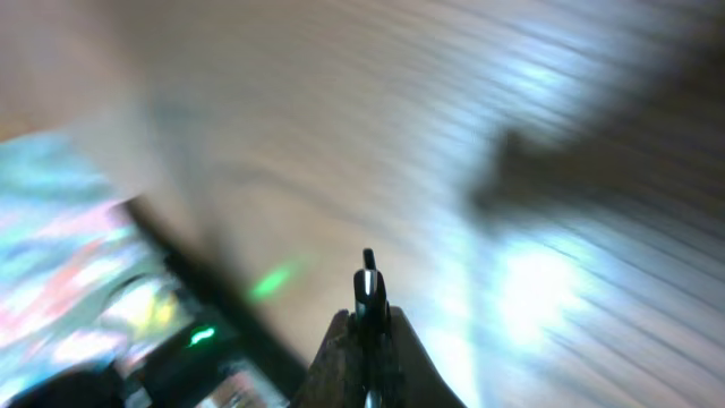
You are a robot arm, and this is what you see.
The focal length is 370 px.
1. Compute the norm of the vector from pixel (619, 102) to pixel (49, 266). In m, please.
1.01 m
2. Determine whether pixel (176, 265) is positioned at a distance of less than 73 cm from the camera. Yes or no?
yes
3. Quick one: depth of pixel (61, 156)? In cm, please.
69 cm
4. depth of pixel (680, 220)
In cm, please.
7 cm
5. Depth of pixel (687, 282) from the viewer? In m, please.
0.07 m
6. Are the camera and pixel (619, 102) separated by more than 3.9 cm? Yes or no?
yes
